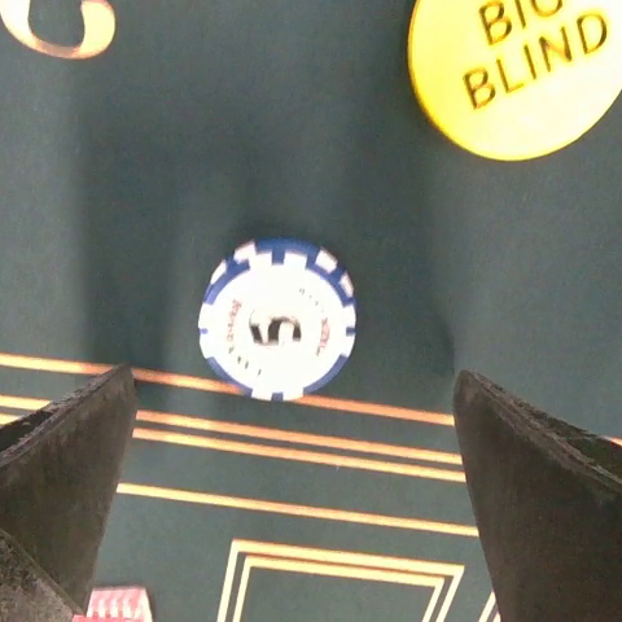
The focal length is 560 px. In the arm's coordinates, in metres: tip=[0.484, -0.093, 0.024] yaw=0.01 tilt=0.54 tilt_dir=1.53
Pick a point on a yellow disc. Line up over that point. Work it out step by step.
Yellow disc: pixel (520, 64)
Going straight down, the gripper lands at: (293, 381)
Offset right in the picture ≈ 0.049 m
Offset up in the picture ≈ 0.079 m
Picture right, in the arm's axes = (cos(yaw), sin(yaw)) = (cos(0.01), sin(0.01)) = (1.000, 0.010)
Picture up, in the arm's axes = (-sin(yaw), cos(yaw)) = (-0.010, 1.000)
Move = offset right * picture right + offset up * picture up = 0.049 * (1.000, 0.010) + 0.079 * (-0.010, 1.000) = (0.048, 0.079) m
Goal = tip + move = (0.484, -0.093) + (0.048, 0.079) = (0.532, -0.014) m
Length of the move = sqrt(0.048^2 + 0.079^2) = 0.092 m
Lined up before the move (within 0.02 m)? 0.092 >= 0.02, so no
